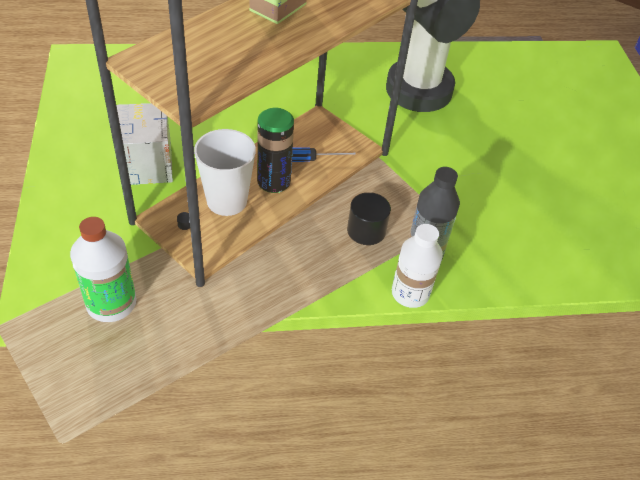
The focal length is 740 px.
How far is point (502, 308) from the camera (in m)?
1.05
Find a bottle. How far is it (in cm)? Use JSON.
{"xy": [103, 271], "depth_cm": 90.8}
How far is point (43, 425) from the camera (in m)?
1.88
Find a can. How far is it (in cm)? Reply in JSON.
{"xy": [274, 149], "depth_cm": 107.7}
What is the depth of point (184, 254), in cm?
106.2
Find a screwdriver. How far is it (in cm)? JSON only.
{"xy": [310, 154], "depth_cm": 118.8}
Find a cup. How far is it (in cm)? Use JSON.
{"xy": [229, 182], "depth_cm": 104.8}
